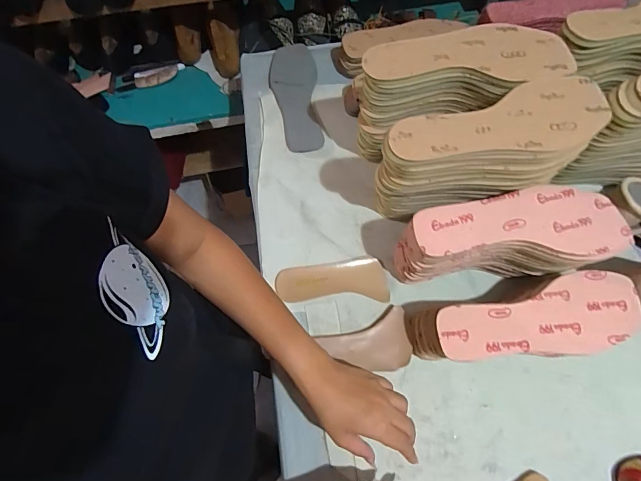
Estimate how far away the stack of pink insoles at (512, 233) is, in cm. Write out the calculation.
Edge pixels: (394, 251), (631, 230)
Actual span ≈ 30.4 cm
Span in the image = sqrt((631 - 394)^2 + (251 - 230)^2) = 238 px
Focal length ≈ 370 px
Depth = focal length * actual span / span in the image = 370 * 30.4 / 238 = 47.3 cm
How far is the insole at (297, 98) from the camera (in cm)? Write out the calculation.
Edge pixels: (289, 45), (300, 153)
Actual span ≈ 19.6 cm
Span in the image = sqrt((300 - 289)^2 + (153 - 45)^2) = 109 px
Depth = focal length * actual span / span in the image = 370 * 19.6 / 109 = 66.5 cm
